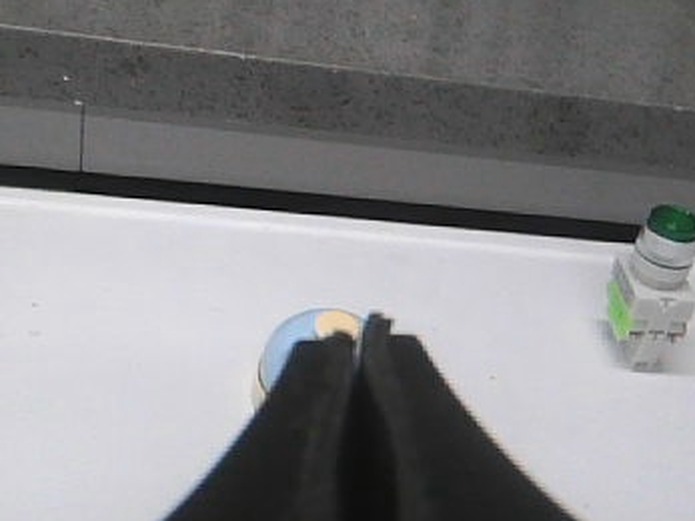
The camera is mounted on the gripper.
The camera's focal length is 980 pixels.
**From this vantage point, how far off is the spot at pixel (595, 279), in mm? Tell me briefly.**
That's 551 mm.

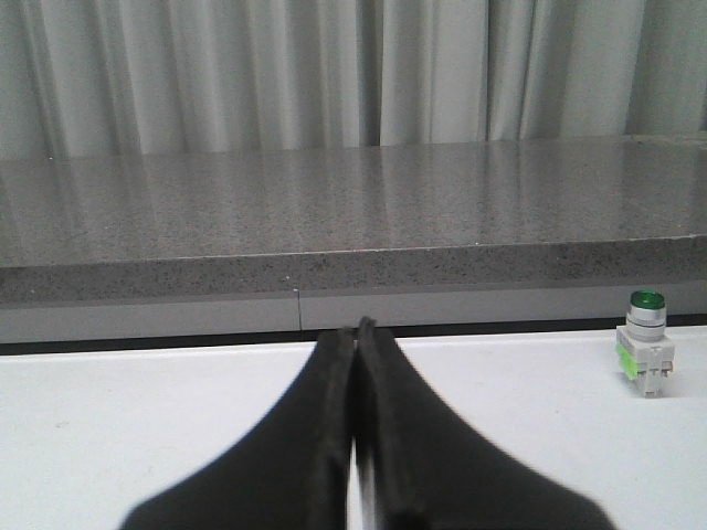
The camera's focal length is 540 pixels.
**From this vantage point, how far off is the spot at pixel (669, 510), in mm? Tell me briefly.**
That's 330 mm.

